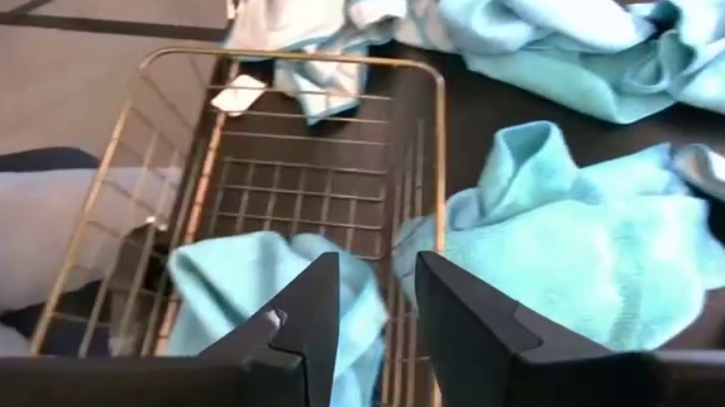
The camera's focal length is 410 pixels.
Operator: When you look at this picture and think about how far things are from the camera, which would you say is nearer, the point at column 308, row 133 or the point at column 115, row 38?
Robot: point at column 308, row 133
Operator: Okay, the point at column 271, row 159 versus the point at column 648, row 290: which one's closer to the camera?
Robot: point at column 648, row 290
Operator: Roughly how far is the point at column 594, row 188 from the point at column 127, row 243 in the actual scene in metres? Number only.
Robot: 0.389
